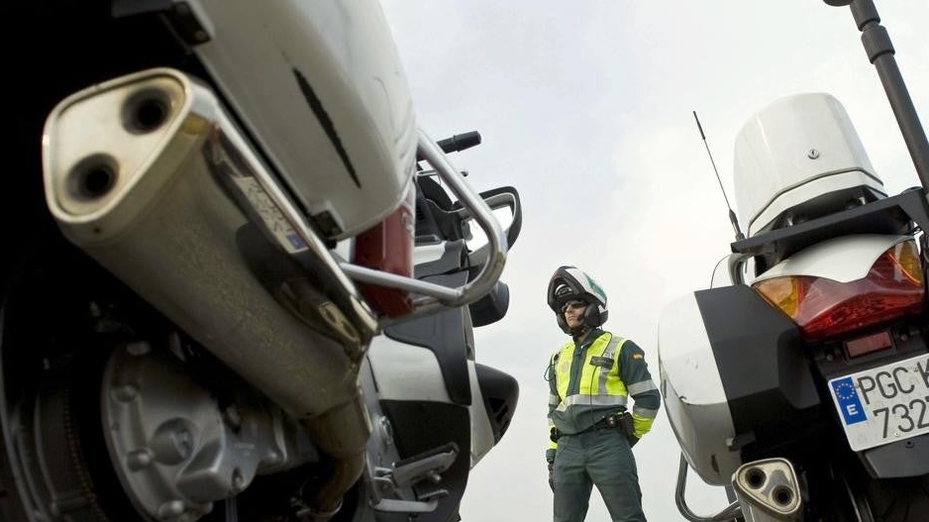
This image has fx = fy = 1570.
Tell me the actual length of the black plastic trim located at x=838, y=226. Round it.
0.4 m.
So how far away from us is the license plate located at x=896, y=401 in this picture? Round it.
2.6 m.
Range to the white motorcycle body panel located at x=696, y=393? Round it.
2.7 m.
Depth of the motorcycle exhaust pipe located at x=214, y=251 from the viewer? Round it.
1.6 m.
